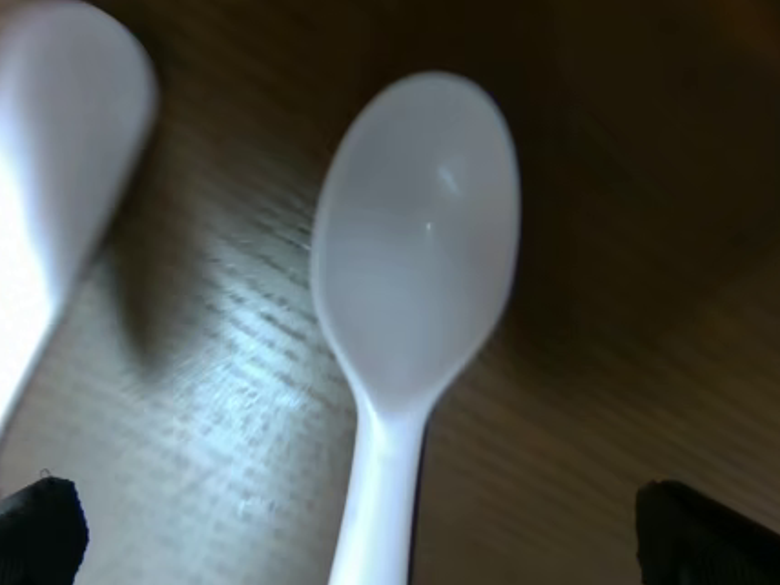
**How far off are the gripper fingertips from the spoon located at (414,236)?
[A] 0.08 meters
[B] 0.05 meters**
[B]

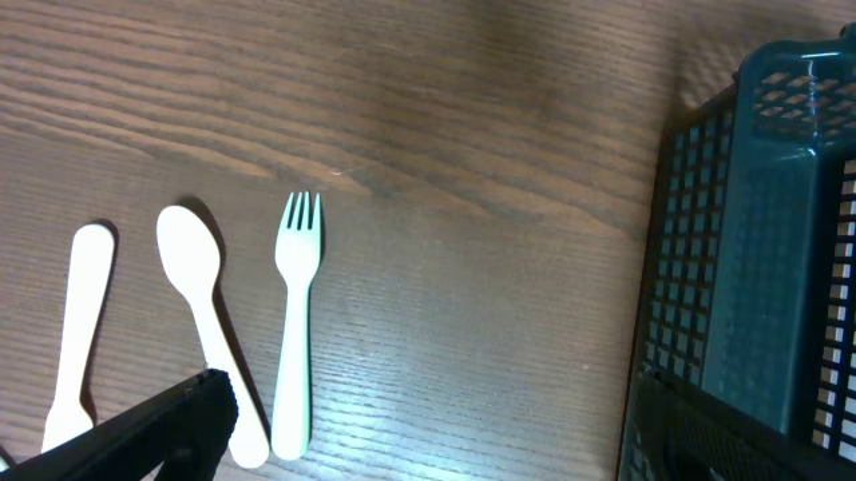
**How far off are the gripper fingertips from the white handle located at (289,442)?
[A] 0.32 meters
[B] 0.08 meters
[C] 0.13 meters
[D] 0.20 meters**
[D]

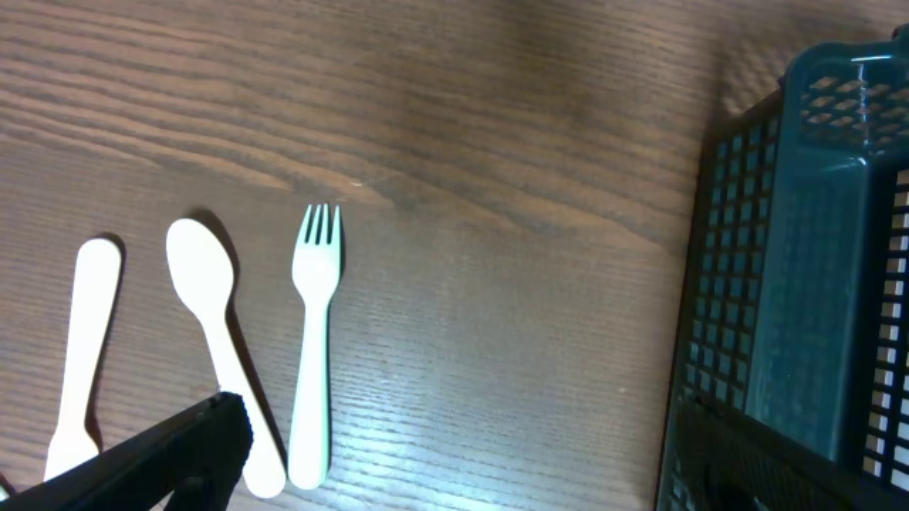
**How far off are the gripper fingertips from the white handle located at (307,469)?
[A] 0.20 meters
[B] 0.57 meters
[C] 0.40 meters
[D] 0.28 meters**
[A]

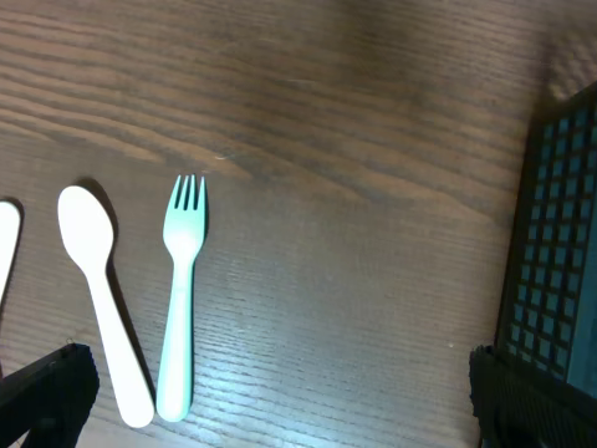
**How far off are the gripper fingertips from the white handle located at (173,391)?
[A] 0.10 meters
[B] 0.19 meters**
[B]

